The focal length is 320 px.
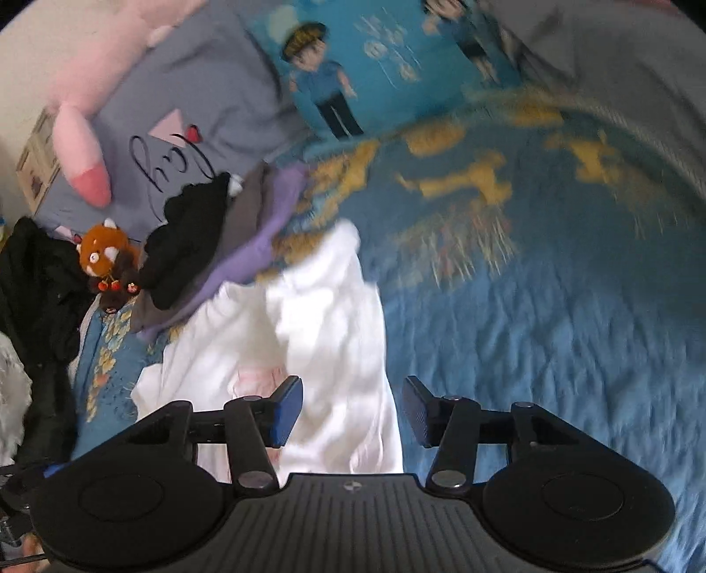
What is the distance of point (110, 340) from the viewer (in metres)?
0.598

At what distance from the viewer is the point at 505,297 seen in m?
0.215

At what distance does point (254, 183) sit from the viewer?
379 millimetres

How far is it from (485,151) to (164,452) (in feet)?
1.278

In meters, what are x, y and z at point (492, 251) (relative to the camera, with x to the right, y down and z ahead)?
(0.110, -0.043, 0.241)

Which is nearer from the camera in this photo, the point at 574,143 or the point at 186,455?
the point at 186,455

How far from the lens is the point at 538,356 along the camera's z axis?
18.1cm

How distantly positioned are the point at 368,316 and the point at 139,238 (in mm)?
860

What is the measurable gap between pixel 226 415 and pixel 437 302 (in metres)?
0.188

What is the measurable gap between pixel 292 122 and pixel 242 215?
351mm

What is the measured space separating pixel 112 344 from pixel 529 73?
963mm

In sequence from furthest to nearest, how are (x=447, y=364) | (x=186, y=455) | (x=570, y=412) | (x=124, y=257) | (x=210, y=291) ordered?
(x=124, y=257)
(x=210, y=291)
(x=447, y=364)
(x=570, y=412)
(x=186, y=455)

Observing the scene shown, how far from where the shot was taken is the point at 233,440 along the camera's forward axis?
0.070m

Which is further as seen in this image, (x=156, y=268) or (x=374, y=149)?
(x=374, y=149)

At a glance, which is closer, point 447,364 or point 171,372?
point 447,364

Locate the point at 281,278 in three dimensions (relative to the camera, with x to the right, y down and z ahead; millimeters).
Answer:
(-71, -27, 318)

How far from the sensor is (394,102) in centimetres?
42.2

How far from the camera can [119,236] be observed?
644 millimetres

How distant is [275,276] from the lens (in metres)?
0.357

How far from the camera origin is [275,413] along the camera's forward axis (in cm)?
9.7

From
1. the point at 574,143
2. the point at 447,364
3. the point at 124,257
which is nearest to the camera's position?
the point at 447,364

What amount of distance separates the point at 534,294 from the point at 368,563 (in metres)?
0.215

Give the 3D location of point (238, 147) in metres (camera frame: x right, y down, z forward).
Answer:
(-0.248, -0.343, 0.620)
